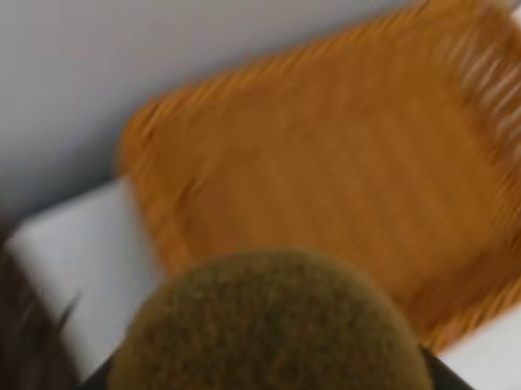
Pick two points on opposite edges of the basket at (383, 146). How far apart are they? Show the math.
Physical size ~ 19.2 cm
Opposite edges: (307, 45), (403, 310)
Size in pixels = sqrt((403 - 307)**2 + (310 - 45)**2) = 282 px
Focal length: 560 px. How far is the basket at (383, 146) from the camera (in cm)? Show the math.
Depth = focal length * physical size / size in pixels = 560 * 19.2 / 282 = 38.1 cm
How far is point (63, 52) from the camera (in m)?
0.303
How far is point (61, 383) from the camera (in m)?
0.332
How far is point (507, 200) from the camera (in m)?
0.428
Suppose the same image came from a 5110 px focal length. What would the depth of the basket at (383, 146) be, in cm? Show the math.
Depth = focal length * physical size / size in pixels = 5110 * 19.2 / 282 = 347.9 cm
